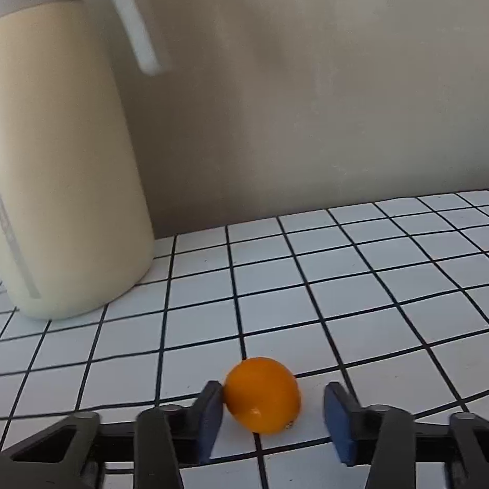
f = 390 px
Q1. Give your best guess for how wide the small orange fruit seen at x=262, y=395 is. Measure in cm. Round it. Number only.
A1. 3

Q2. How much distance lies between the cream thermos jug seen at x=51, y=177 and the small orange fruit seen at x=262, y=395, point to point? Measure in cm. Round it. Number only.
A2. 19

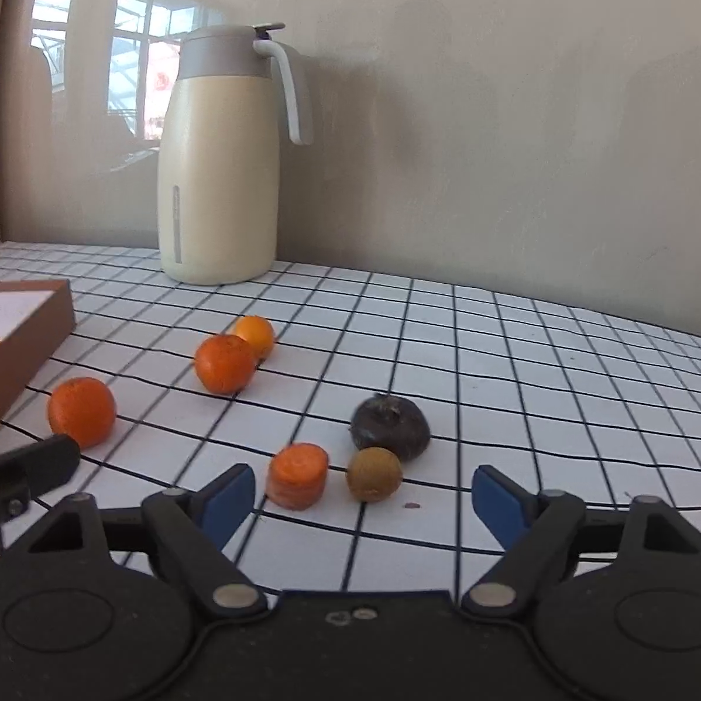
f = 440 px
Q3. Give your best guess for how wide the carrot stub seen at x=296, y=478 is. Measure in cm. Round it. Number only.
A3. 3

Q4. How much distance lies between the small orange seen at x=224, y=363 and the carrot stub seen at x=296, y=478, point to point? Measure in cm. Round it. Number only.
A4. 10

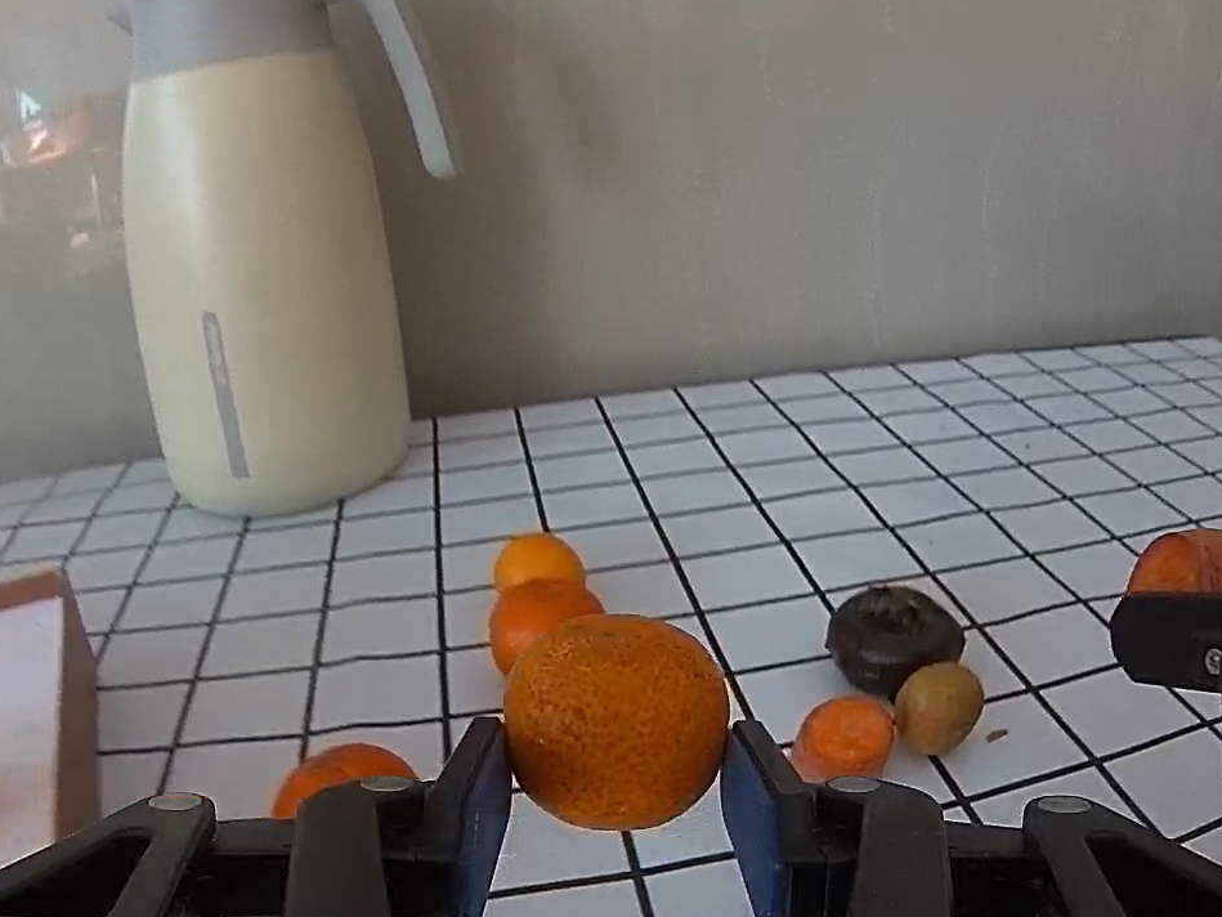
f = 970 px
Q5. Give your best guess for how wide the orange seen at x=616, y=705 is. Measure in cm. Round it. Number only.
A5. 3

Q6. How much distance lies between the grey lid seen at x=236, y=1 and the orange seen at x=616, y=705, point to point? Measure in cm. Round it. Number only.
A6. 38

